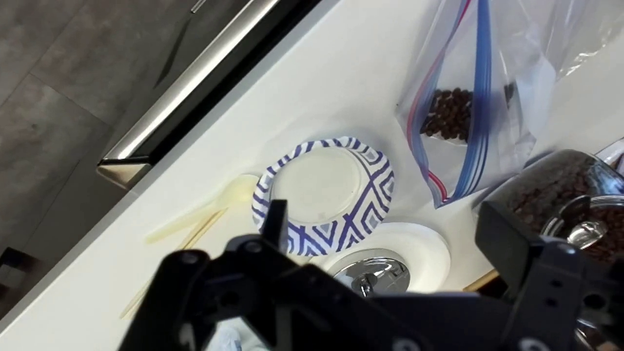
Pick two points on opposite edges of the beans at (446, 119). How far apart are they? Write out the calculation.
Actual span ≈ 5.4 cm
Opposite edges: (444, 139), (449, 90)
Span in pixels = sqrt((449 - 444)^2 + (139 - 90)^2) = 49 px
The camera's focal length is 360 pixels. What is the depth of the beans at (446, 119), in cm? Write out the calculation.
Depth = focal length * actual span / span in pixels = 360 * 5.4 / 49 = 39.7 cm
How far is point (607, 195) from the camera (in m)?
0.326
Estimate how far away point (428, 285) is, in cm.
52.2
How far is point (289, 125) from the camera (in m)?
0.349
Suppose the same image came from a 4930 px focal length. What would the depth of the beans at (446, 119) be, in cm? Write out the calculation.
Depth = focal length * actual span / span in pixels = 4930 * 5.4 / 49 = 543.3 cm
